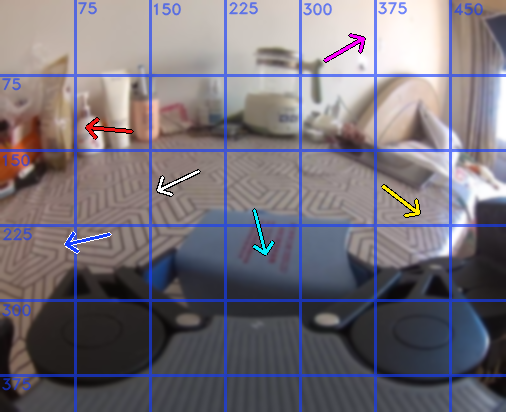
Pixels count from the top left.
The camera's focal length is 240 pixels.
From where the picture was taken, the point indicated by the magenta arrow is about 858 mm away.
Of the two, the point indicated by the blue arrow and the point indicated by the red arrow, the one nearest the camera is the point indicated by the blue arrow.
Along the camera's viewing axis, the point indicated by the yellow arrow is 310 mm out.
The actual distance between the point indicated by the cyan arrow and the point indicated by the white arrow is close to 245 mm.
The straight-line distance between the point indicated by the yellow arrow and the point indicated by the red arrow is 655 mm.
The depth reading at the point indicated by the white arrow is 317 mm.
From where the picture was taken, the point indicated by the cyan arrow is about 122 mm away.
